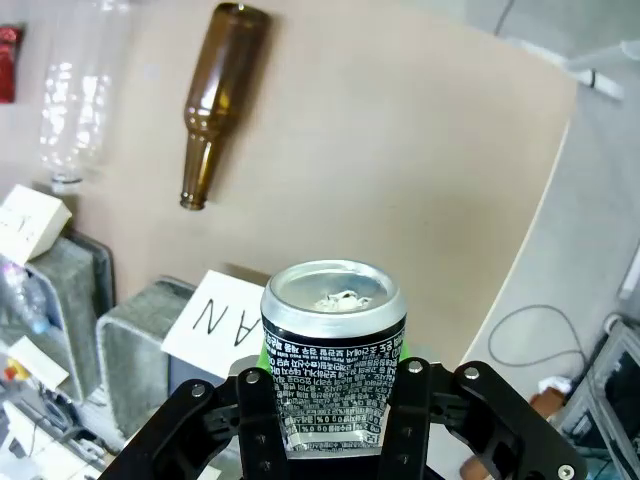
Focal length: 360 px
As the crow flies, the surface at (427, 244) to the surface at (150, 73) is 27 cm.
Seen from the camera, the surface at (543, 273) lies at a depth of 88 cm.
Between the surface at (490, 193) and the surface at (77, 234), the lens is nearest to the surface at (490, 193).
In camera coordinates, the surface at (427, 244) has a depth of 28 cm.
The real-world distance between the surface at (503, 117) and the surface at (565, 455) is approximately 24 cm.
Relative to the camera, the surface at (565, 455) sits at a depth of 6 cm.
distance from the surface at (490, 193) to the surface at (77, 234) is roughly 40 cm
